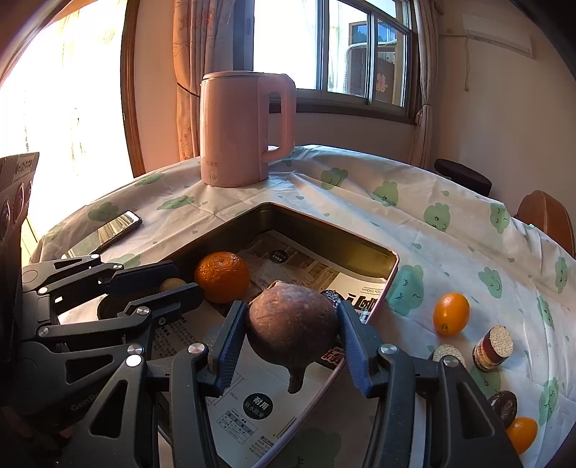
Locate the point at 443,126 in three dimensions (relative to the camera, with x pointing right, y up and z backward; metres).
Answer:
(1.636, 1.296, -1.672)

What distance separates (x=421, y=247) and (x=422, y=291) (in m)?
0.080

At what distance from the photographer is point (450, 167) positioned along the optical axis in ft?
4.731

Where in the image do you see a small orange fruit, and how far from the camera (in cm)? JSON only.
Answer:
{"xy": [450, 313], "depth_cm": 14.1}

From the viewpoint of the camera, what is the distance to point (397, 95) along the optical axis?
5.145ft

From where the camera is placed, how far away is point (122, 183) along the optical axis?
816 millimetres

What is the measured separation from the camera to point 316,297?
107 millimetres

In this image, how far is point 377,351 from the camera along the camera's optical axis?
7.4 cm

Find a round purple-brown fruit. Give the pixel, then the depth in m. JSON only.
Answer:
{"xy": [292, 329], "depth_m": 0.094}

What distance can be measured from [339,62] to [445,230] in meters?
1.555

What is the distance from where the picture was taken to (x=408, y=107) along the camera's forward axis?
161.2cm

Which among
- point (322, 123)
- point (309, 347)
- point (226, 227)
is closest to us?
point (309, 347)

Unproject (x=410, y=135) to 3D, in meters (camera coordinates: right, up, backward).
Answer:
(1.190, 1.119, -1.748)

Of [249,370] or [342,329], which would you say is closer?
[342,329]

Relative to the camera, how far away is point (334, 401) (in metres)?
0.116

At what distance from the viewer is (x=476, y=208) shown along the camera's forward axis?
0.841 ft

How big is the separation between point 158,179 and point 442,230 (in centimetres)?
51.7

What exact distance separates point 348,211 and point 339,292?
143 mm

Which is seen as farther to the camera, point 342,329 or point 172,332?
point 172,332

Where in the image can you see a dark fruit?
[504,405]
